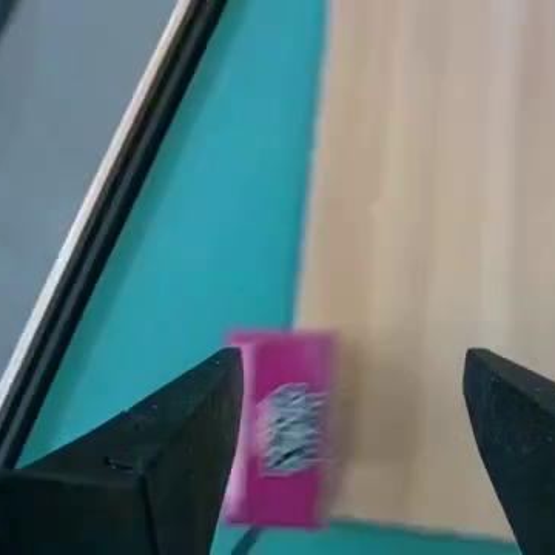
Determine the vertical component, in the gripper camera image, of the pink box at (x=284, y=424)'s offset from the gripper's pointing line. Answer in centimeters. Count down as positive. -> +5.4
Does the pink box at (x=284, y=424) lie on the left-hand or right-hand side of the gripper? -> left
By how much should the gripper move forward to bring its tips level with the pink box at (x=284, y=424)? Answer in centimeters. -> 5.5
